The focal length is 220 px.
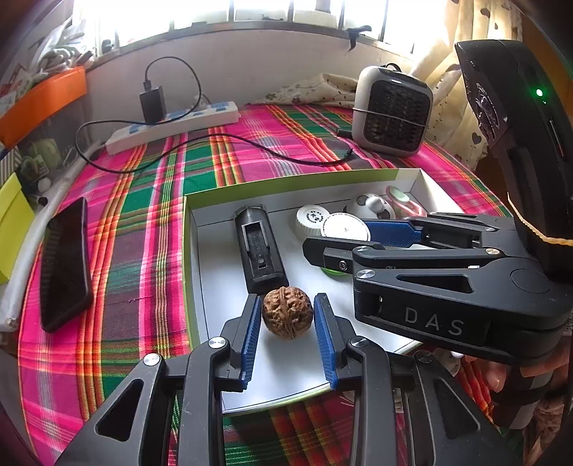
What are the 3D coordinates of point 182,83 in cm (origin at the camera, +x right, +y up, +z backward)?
(-23.4, 36.3, -36.0)

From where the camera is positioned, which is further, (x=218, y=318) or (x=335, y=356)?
(x=218, y=318)

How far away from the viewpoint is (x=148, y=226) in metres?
0.18

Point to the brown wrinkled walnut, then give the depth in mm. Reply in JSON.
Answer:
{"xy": [287, 313], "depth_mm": 109}

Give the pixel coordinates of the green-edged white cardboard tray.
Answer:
(193, 229)

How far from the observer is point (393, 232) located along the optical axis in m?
0.14

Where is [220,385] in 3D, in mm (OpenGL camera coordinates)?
(-24, -51, -65)

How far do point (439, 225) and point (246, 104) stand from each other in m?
0.48

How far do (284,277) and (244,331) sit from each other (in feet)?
0.17

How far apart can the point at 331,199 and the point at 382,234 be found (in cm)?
7.2

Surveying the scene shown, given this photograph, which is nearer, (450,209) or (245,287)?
(245,287)

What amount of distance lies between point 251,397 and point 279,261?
3.31 inches

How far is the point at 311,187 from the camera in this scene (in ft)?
0.60

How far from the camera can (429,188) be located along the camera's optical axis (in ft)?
0.65

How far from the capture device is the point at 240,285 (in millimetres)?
145

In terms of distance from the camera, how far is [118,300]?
0.13 meters

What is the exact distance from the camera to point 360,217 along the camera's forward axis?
177mm

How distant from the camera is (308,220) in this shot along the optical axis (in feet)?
0.53

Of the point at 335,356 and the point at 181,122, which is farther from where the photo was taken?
the point at 181,122
